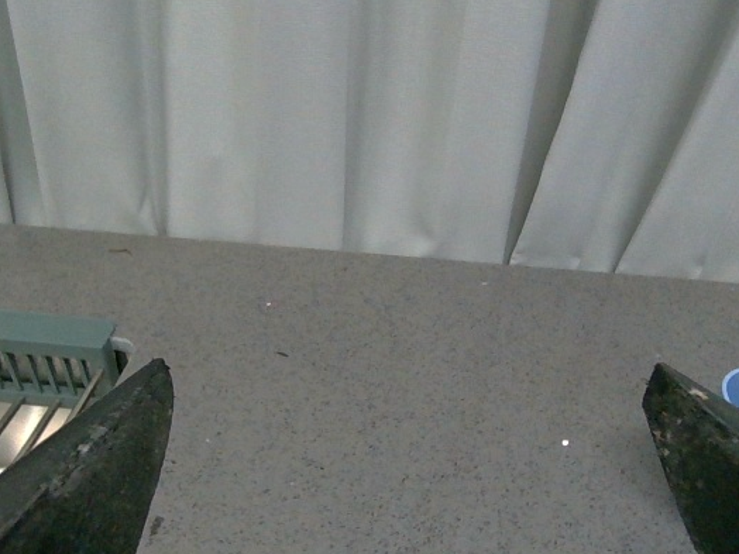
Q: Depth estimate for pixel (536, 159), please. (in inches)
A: 23.7 inches
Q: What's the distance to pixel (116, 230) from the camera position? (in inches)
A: 26.2 inches
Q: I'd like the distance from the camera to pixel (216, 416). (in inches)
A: 17.4 inches
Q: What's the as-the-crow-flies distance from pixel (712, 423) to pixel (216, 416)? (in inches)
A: 16.0 inches
